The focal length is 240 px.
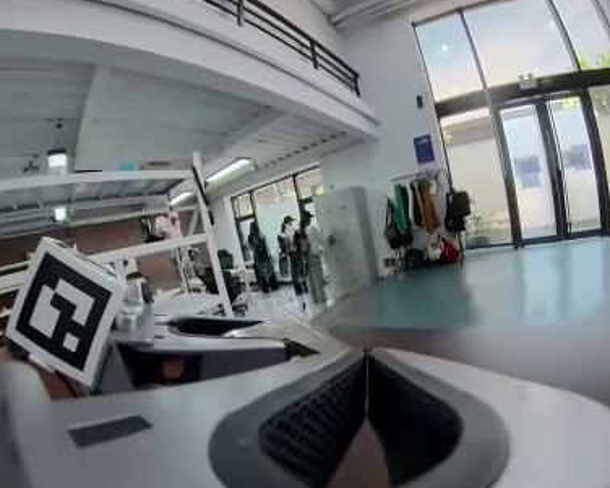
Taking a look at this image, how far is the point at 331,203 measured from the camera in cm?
428.6

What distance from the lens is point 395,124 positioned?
145.48 inches

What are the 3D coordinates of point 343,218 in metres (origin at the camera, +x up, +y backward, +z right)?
(0.448, -4.209, 0.651)

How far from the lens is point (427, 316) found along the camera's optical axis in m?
2.197

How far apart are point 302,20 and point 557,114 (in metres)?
4.310

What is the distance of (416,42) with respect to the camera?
10.321ft

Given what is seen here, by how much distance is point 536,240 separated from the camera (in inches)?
111.49

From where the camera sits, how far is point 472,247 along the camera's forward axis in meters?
3.536

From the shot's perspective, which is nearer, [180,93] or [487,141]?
[180,93]

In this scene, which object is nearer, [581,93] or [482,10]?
[581,93]

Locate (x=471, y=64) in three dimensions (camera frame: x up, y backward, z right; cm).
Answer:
(305.7, -284.7, 261.3)

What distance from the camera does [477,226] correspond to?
11.221 ft

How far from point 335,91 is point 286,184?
2945mm

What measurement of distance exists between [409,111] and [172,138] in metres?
3.648

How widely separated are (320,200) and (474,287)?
2.944m

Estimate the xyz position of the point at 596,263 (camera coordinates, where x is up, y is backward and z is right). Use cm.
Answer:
(-30.5, -158.5, 328.9)

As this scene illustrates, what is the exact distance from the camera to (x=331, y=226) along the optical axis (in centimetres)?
438.2

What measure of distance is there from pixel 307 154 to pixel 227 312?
3.874 m

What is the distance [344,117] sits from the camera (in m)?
3.054

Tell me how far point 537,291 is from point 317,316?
259.3 cm
